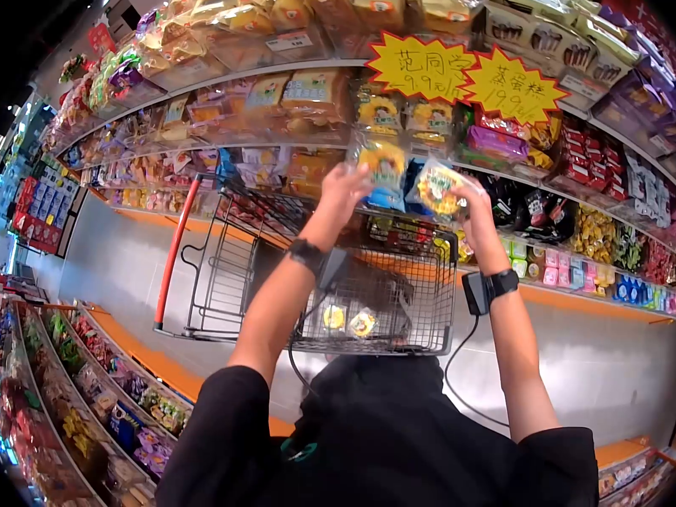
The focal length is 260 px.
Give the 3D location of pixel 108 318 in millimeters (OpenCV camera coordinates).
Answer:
(-2162, 594, 1661)

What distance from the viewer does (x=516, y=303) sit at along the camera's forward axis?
1.054ft

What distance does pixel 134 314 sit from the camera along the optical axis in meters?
1.737

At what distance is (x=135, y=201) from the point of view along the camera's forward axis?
5.059ft

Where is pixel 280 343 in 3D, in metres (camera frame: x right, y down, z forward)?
(-0.085, 0.131, 0.359)

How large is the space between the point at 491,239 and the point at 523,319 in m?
0.134

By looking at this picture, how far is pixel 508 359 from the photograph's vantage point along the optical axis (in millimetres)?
310

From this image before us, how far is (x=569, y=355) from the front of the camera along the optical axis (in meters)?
1.074

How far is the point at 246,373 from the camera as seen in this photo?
263mm

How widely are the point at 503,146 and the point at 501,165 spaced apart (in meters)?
0.076

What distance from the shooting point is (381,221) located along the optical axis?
0.929m

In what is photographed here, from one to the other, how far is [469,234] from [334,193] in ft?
0.791

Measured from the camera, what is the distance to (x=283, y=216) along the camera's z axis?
0.955 m

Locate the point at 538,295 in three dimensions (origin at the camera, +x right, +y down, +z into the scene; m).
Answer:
(1.097, 0.226, 1.094)

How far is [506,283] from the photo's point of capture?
0.337 m

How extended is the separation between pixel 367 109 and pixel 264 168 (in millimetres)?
483
